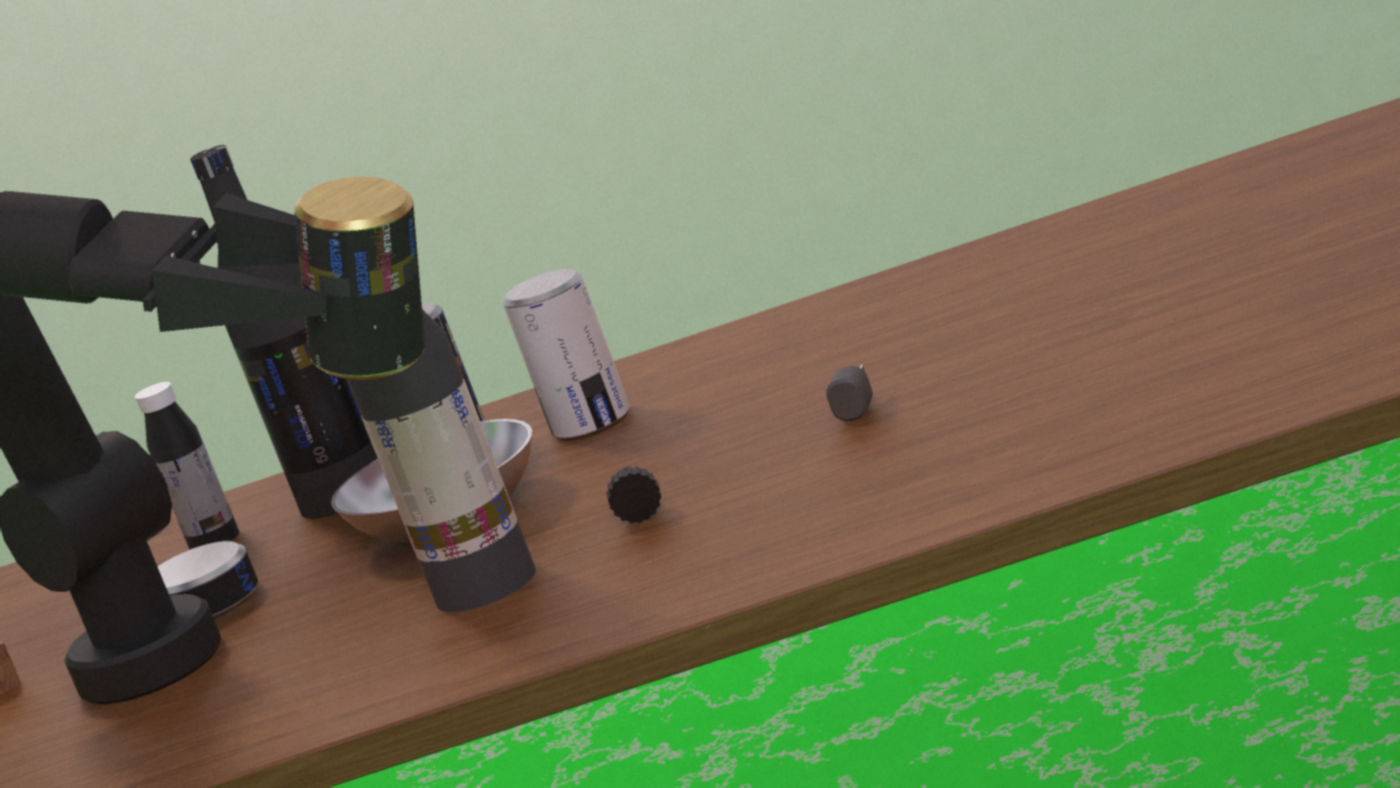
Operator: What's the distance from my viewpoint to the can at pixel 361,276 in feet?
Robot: 7.2
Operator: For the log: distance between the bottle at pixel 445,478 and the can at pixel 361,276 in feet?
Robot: 1.0
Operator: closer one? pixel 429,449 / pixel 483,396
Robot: pixel 429,449
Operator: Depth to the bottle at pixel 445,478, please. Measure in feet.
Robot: 8.1
